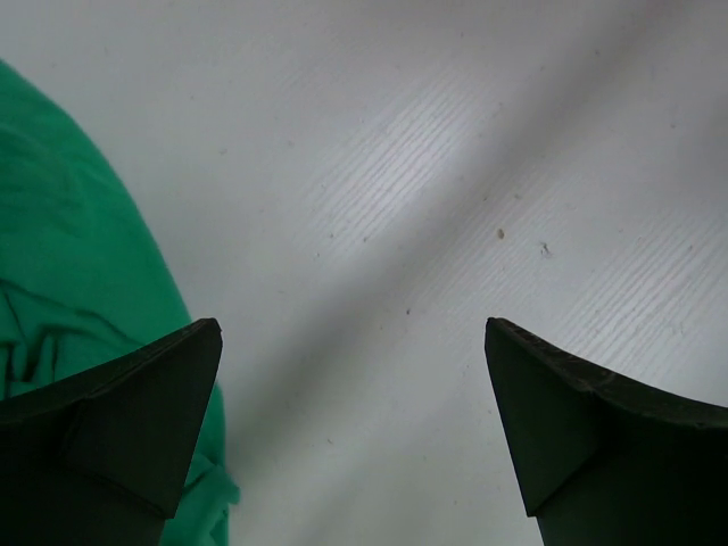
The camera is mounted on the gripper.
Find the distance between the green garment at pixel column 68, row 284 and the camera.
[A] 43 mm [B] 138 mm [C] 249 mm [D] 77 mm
[C] 249 mm

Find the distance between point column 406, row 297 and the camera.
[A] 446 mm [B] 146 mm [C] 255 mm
[C] 255 mm

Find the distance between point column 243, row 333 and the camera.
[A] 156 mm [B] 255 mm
[B] 255 mm

